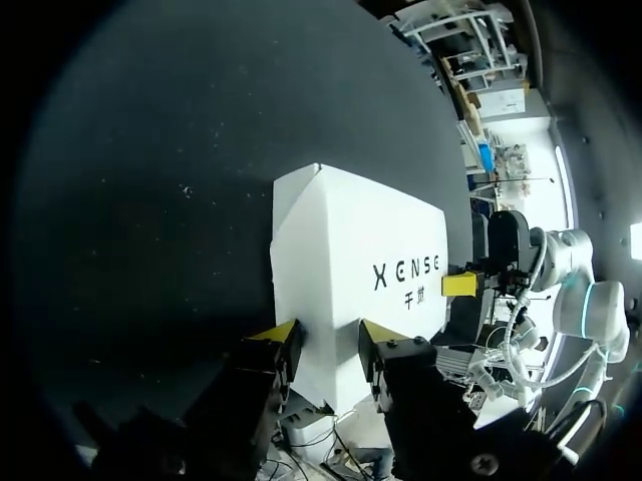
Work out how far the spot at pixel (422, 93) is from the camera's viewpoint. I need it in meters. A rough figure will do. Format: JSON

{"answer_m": 0.35}

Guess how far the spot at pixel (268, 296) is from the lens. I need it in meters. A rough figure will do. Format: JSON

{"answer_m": 0.12}

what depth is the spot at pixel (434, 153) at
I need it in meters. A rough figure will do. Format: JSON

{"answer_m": 0.34}

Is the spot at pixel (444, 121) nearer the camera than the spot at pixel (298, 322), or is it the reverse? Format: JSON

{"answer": "spot at pixel (298, 322)"}

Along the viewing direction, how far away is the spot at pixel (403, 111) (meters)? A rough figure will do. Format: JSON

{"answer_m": 0.26}

